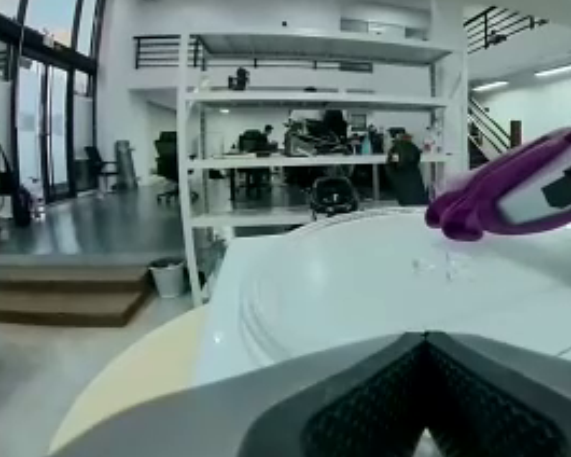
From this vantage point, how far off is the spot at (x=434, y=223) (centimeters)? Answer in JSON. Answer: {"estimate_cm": 25.5}
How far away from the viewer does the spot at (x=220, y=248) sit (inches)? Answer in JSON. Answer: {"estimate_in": 103.1}
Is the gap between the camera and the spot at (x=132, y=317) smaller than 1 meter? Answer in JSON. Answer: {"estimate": false}
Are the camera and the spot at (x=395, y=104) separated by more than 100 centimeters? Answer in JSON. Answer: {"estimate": true}
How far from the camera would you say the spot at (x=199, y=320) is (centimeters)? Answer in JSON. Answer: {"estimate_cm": 77.2}
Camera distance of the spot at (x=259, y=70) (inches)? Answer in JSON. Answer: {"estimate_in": 291.7}
